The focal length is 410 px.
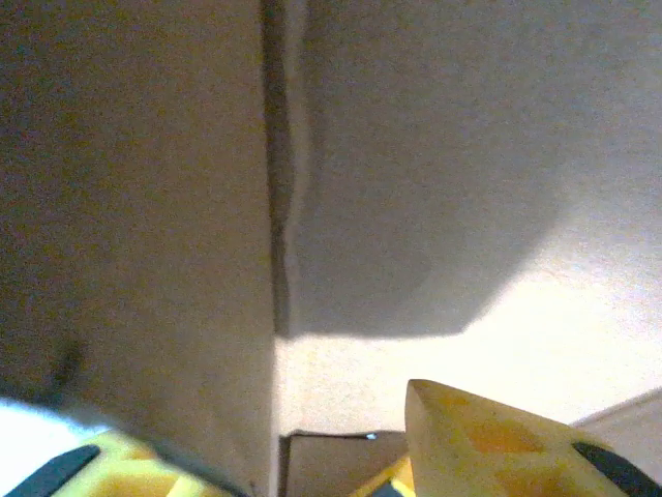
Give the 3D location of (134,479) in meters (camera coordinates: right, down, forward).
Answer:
(-0.029, 0.034, 0.059)

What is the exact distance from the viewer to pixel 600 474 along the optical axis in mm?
55

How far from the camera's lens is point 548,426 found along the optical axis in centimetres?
6.9

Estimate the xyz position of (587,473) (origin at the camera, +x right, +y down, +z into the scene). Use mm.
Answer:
(35, 31, 56)

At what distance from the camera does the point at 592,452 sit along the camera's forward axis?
6.0 cm

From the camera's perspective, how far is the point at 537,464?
58mm

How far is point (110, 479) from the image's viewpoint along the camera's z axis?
5.8 centimetres

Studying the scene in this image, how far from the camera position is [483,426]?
72 mm

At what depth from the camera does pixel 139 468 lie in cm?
5.9

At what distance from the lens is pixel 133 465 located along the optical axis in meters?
0.060

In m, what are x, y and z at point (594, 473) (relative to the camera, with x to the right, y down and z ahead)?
(0.036, 0.031, 0.055)

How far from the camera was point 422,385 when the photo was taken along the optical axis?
8.7cm
